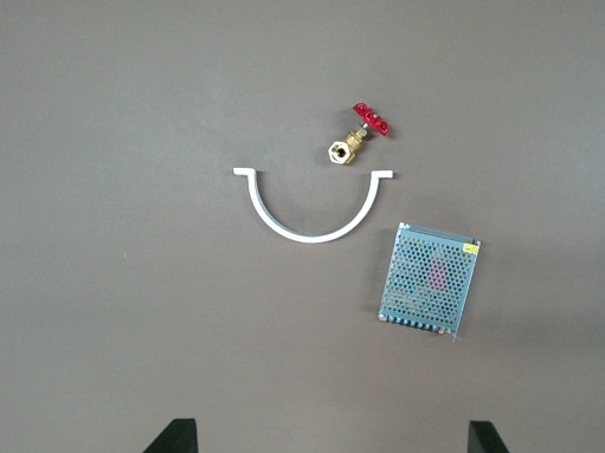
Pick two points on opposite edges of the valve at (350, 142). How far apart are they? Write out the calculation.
Real span: about 7.6 cm
Edge pixels: (333, 162), (376, 113)
Span in the image = sqrt((376 - 333)^2 + (162 - 113)^2) = 65 px
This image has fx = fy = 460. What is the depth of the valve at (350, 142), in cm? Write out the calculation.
Distance from the camera = focal length * real span / span in the image = 460 * 7.6 / 65 = 53.8 cm
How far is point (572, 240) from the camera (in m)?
0.584
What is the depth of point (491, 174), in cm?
57.6
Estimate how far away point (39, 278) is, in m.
0.630
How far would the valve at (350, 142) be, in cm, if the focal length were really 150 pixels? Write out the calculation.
Distance from the camera = focal length * real span / span in the image = 150 * 7.6 / 65 = 17.5 cm
